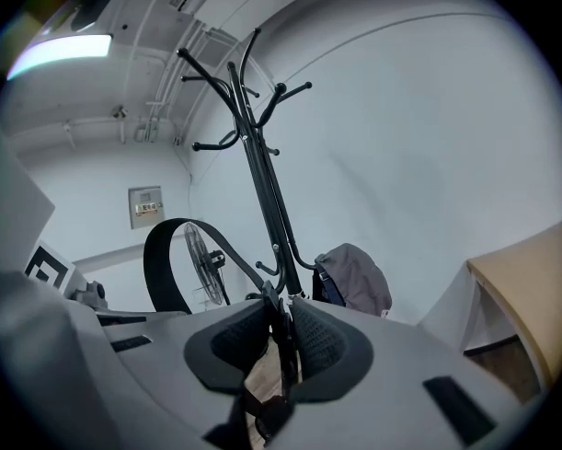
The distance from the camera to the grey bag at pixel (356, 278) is 25 cm.
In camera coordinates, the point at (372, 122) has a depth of 56 cm.
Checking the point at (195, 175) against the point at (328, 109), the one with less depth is the point at (328, 109).
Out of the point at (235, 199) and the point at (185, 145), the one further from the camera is the point at (185, 145).
